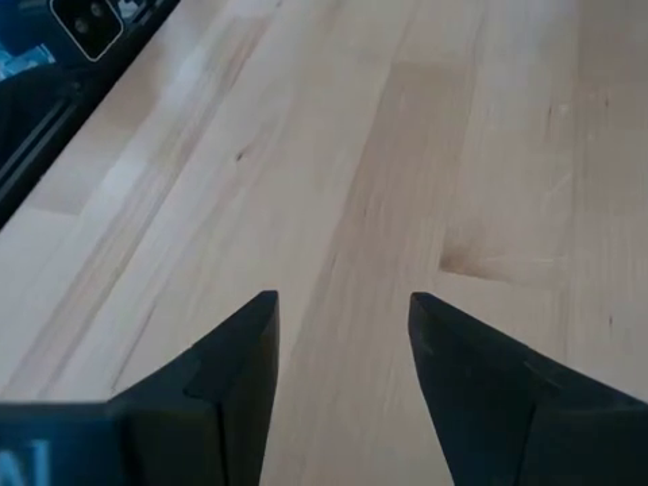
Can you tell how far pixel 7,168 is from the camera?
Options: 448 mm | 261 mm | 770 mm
261 mm
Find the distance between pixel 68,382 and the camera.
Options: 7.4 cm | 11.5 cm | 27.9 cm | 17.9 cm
17.9 cm
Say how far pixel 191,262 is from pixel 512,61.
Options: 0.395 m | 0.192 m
0.192 m
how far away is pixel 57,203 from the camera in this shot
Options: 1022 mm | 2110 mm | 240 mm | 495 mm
240 mm
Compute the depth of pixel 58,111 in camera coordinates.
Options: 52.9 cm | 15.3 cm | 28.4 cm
28.4 cm
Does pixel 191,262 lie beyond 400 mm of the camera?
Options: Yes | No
No
